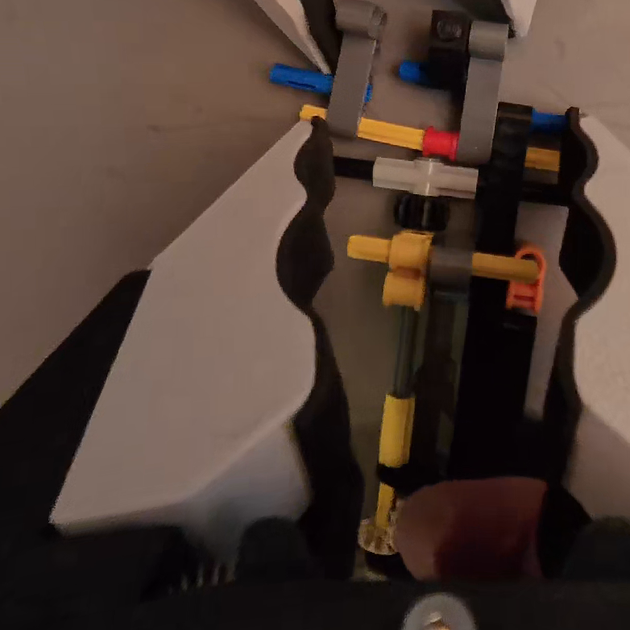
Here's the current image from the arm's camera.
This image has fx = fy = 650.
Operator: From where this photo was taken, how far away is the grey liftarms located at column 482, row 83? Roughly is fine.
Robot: About 13 cm.
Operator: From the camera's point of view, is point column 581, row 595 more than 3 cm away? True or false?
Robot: True.
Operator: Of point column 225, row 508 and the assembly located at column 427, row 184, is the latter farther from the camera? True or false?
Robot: True.
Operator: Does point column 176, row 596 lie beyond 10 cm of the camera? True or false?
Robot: False.
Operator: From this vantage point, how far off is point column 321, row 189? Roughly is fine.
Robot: That's 13 cm.
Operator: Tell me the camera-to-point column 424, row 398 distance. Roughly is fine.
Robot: Close to 16 cm.
